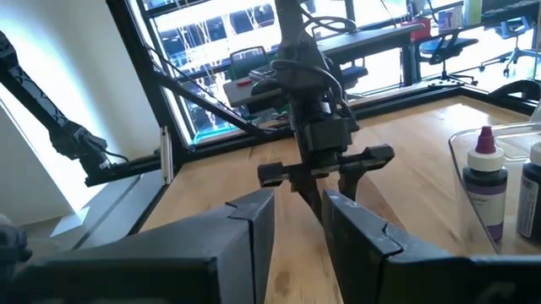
sensor-to-spot at pixel x=135, y=229 distance	19.2 inches.
the spot at pixel x=9, y=211 observed depth	100.5 inches.
front-most of the spot at pixel x=38, y=223, the spot at pixel x=82, y=263	The spot at pixel x=82, y=263.
the spot at pixel x=147, y=42 depth (from camera)	24.9 inches.
camera-to-spot at pixel x=311, y=177 distance	13.9 inches.
the spot at pixel x=378, y=79 camera distance	103.3 inches.
est. distance the spot at pixel x=38, y=223 to the spot at pixel x=9, y=211	9.8 inches.
